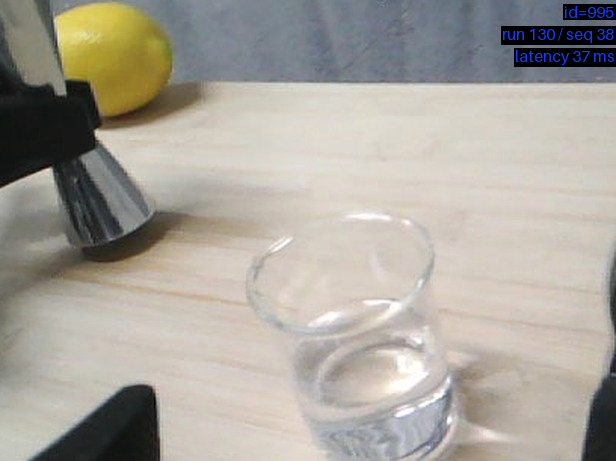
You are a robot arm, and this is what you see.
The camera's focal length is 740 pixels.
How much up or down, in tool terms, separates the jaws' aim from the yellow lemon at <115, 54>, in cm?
1.9 cm up

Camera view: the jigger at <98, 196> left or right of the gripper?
left

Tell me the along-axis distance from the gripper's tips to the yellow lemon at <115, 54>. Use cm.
32.0 cm

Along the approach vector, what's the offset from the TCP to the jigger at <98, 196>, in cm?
20.2 cm

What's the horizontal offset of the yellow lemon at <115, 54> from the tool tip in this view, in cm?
14.3 cm to the left

